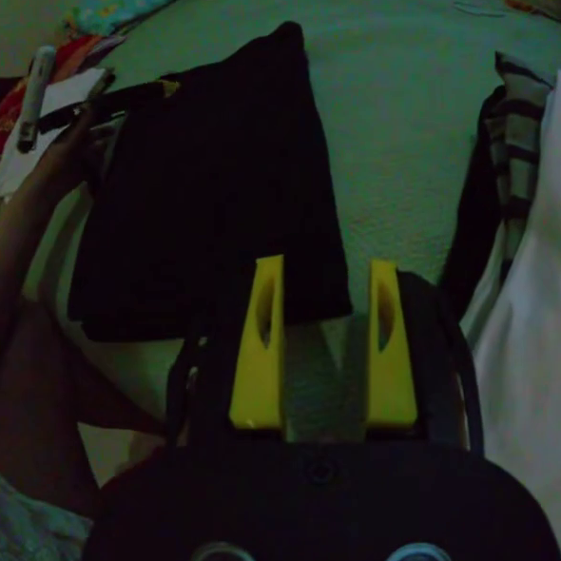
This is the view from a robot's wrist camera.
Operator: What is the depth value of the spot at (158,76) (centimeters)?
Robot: 49cm
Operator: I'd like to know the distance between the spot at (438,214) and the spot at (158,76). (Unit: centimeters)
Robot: 66cm
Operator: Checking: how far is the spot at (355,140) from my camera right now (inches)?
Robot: 12in
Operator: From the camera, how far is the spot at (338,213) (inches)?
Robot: 11in
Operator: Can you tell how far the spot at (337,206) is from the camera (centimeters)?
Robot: 28cm
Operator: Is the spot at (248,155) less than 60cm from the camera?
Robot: yes
